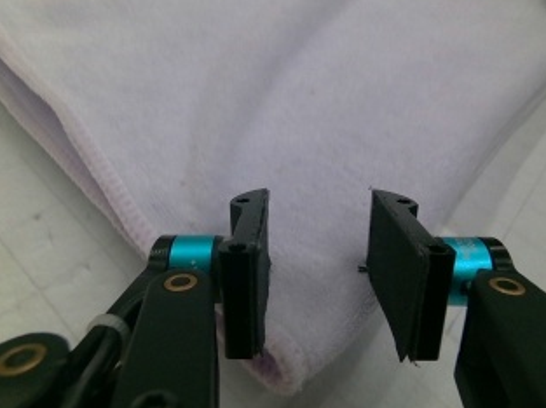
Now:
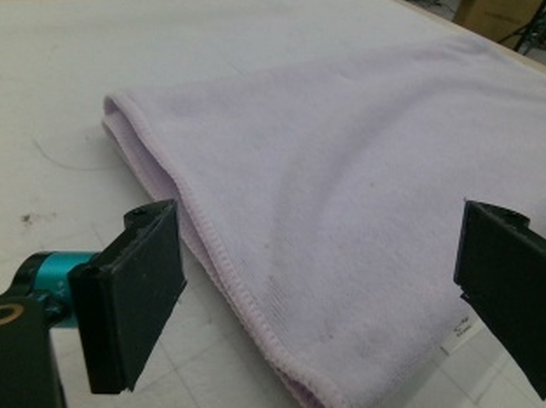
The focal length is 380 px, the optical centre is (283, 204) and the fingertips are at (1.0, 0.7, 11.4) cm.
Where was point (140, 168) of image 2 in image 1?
[12, 101]
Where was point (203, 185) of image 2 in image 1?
[95, 113]
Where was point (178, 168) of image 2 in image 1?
[58, 92]
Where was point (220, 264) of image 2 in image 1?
[123, 209]
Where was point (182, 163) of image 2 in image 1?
[64, 86]
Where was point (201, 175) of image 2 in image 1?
[92, 100]
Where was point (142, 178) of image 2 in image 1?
[16, 115]
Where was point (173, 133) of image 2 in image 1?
[51, 49]
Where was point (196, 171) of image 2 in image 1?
[85, 96]
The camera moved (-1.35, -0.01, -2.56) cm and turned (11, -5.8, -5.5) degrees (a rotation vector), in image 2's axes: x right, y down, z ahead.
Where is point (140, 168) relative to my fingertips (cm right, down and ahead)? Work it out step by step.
Same point in image 1: (12, 101)
Lens distortion: small
Corrected for the turn = (12, 101) rotated by (-11, 5.8, 5.5) degrees = (81, 159)
Shift in x = 81 - 140 = -59 px
Pixels from centre = 81 - 283 = -202 px
Depth = (focal length · move right - pixels from centre · move ahead) / shift = (380 · (-1.35) - (-202) · (-2.56)) / (-59) = (-513 - 517.12) / (-59) = -1030.12 / (-59) = 17.5 cm
Right of the camera = (x - centre x) · depth / focal length = (140 - 283) · 17.5 / 380 = -6.6 cm
Down from the camera = (y - centre y) · depth / focal length = (168 - 204) · 17.5 / 380 = -1.7 cm
Offset = (right, down, depth) - fingertips = (-6.6, -1.7, 17.5) - (1.0, 0.7, 11.4) = (-7.6, -2.4, 6.1) cm
Is that point where the fingertips would close? no
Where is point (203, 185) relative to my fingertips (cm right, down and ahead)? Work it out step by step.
Same point in image 1: (95, 113)
Lens distortion: small
Corrected for the turn = (95, 113) rotated by (-11, 5.8, 5.5) degrees = (151, 175)
Shift in x = 151 - 203 = -52 px
Pixels from centre = 151 - 283 = -132 px
Depth = (focal length · move right - pixels from centre · move ahead) / shift = (380 · (-1.35) - (-132) · (-2.56)) / (-52) = (-513 - 337.92) / (-52) = -850.92 / (-52) = 16.4 cm
Right of the camera = (x - centre x) · depth / focal length = (203 - 283) · 16.4 / 380 = -3.5 cm
Down from the camera = (y - centre y) · depth / focal length = (185 - 204) · 16.4 / 380 = -0.8 cm
Offset = (right, down, depth) - fingertips = (-3.5, -0.8, 16.4) - (1.0, 0.7, 11.4) = (-4.5, -1.5, 5.0) cm
Is that point where the fingertips would close? no
